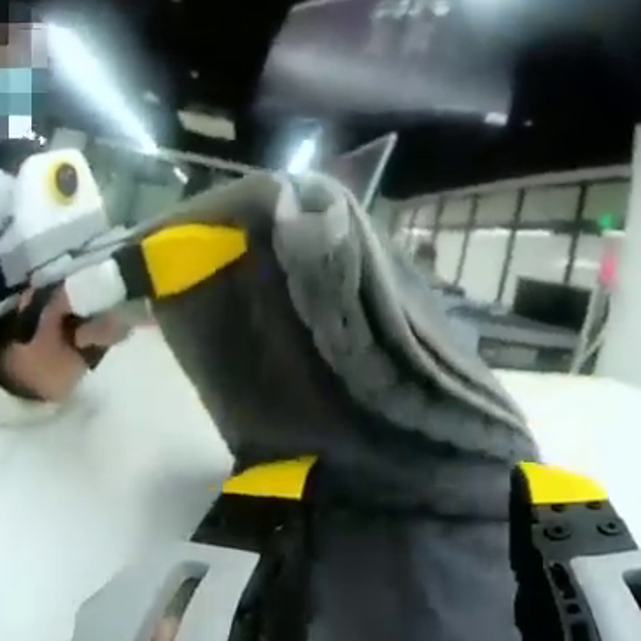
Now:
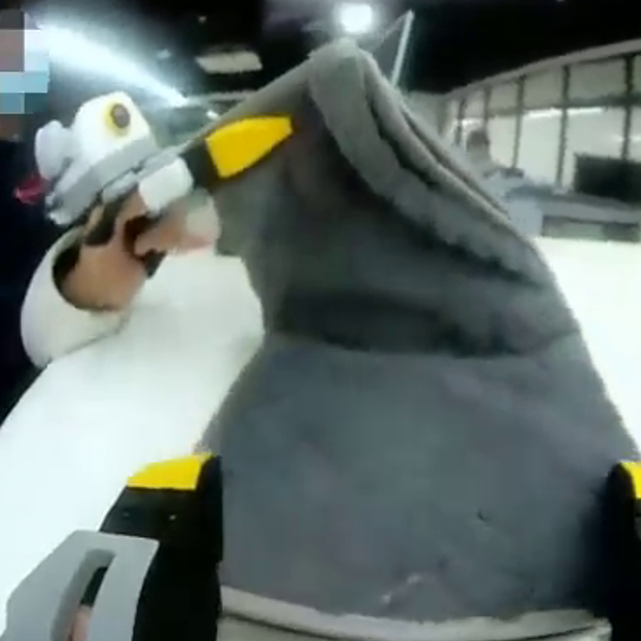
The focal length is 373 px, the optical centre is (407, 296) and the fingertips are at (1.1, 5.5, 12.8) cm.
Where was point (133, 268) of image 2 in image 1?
[72, 360]
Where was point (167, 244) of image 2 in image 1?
[108, 340]
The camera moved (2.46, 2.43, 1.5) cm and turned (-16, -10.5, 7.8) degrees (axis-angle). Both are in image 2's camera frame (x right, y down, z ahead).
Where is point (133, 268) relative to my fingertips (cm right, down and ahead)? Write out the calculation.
Same point in image 1: (72, 360)
Lens distortion: too large to triangulate
Depth by eye ≈ 23.4 cm
Right of the camera ≈ -21.5 cm
Down from the camera ≈ -2.2 cm
From the fingertips = (right, down, depth) - fingertips = (-21.5, -2.2, 23.4) - (1.1, 5.5, 12.8) = (-22.6, -7.7, 10.6) cm
Would the fingertips close on that exact spot? no
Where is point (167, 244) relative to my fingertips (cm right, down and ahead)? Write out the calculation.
Same point in image 1: (108, 340)
Lens distortion: too large to triangulate
Depth by eye ≈ 23.7 cm
Right of the camera ≈ -18.1 cm
Down from the camera ≈ -3.9 cm
From the fingertips = (right, down, depth) - fingertips = (-18.1, -3.9, 23.7) - (1.1, 5.5, 12.8) = (-19.2, -9.4, 10.9) cm
Would the fingertips close on that exact spot? no
